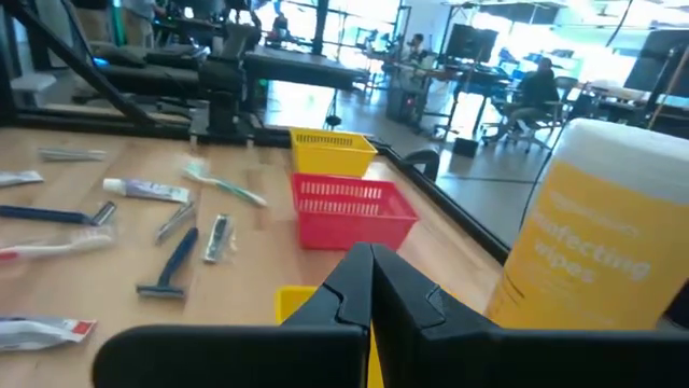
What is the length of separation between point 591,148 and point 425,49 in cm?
444.7

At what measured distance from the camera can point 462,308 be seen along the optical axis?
6.5cm

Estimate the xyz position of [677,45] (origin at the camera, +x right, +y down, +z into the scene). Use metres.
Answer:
(2.241, -0.996, 2.312)

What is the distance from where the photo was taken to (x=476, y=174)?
368.4 cm

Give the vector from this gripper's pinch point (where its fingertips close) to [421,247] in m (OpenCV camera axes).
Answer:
(0.098, 0.051, 0.362)

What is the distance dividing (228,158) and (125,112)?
20.9 cm

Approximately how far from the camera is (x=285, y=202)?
521mm

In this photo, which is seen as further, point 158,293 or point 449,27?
point 449,27

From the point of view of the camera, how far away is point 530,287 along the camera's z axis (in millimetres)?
267

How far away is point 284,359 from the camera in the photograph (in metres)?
0.034

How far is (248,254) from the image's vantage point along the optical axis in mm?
390

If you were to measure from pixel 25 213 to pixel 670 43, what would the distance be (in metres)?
3.460

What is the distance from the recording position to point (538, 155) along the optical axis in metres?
4.888

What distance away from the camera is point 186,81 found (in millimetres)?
949

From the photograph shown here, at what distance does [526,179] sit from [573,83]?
4.213 feet

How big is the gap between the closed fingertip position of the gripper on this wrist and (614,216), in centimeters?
19.4

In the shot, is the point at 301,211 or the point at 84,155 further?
the point at 84,155

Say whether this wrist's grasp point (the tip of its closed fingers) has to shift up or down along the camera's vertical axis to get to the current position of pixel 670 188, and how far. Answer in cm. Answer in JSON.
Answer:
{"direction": "up", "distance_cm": 2.3}

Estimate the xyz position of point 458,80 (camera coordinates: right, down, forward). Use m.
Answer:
(1.391, -1.373, 4.146)

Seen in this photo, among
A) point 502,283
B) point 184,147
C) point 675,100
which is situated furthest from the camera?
point 675,100

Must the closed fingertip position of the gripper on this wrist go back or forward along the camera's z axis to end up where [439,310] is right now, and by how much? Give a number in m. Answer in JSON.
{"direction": "back", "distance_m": 0.046}

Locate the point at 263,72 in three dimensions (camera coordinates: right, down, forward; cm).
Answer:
(-22.9, -35.9, 102.0)

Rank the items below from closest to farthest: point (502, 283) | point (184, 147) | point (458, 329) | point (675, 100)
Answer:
point (458, 329)
point (502, 283)
point (184, 147)
point (675, 100)

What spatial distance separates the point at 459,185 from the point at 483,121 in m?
1.899

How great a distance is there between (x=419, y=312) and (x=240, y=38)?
78.1cm

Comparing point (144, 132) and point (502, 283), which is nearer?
point (502, 283)

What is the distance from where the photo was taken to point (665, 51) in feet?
7.896
